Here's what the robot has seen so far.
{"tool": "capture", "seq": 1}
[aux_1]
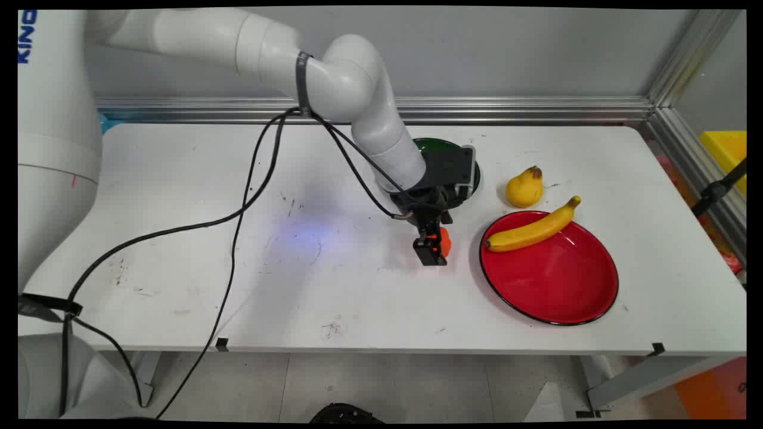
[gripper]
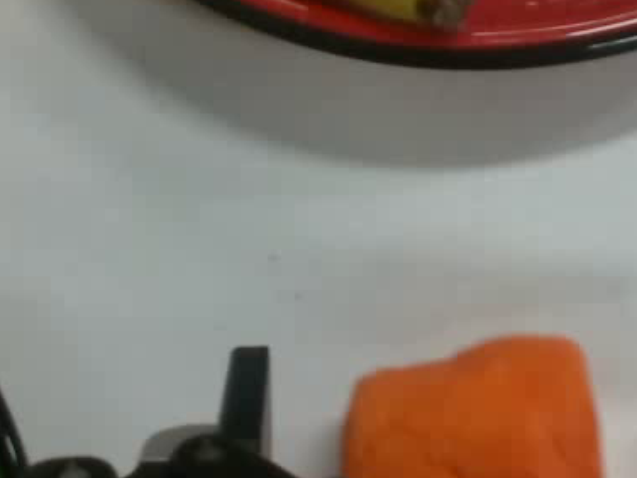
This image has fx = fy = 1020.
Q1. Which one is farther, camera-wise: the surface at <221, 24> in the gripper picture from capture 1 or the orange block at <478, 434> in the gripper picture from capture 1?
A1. The surface at <221, 24> in the gripper picture from capture 1 is further away.

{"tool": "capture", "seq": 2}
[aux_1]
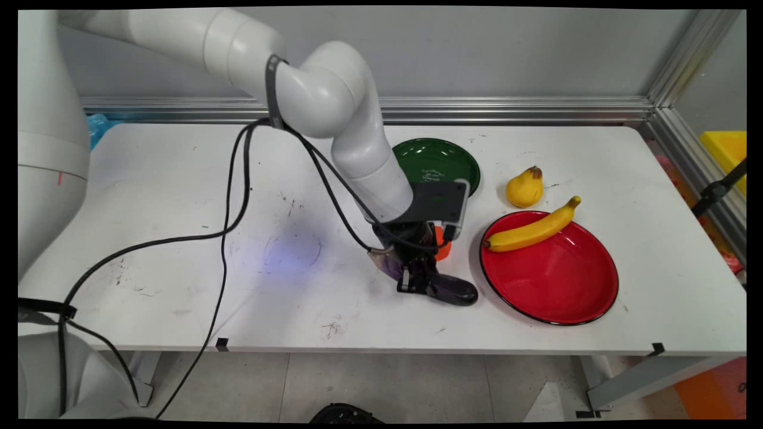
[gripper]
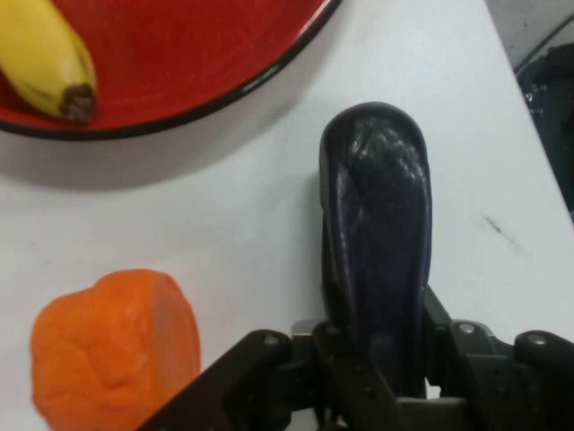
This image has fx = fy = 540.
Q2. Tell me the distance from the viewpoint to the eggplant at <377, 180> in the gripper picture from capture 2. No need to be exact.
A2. The camera is 161 millimeters from the eggplant at <377, 180> in the gripper picture from capture 2.

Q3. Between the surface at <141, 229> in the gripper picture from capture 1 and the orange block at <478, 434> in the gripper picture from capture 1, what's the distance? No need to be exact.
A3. Roughly 100 millimeters in a straight line.

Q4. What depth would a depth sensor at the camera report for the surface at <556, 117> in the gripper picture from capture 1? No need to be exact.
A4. Depth: 241 millimeters.

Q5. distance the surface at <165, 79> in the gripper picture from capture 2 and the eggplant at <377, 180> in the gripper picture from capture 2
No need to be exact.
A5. roughly 129 millimeters

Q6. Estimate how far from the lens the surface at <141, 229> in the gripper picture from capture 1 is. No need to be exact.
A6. Maybe 247 millimeters.

